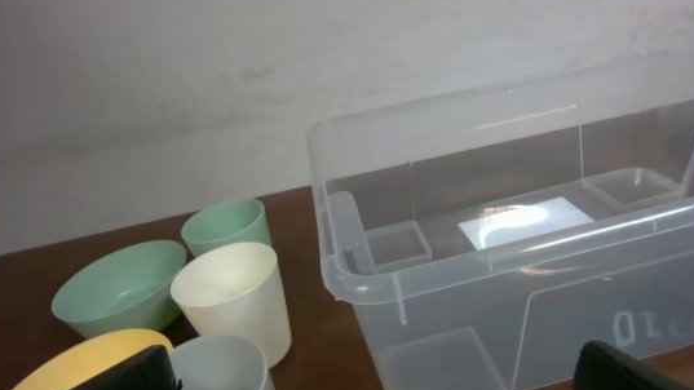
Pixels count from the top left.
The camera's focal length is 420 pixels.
In this wrist camera shot, should the container at (549, 217) be moved to the right or to the left to line up with the gripper? Format: JSON

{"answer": "left"}

So in this shot, is the container at (549, 217) right or left of the green bowl at (113, 298)? Format: JSON

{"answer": "right"}

Assuming the fingertips can cover 70 cm in a straight line, is the yellow bowl at (98, 353) close enough for them to reach? Format: JSON

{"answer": true}

Does the container at (549, 217) need to move down or up in the image so that it reaches the yellow bowl at (98, 353)? Format: JSON

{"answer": "down"}

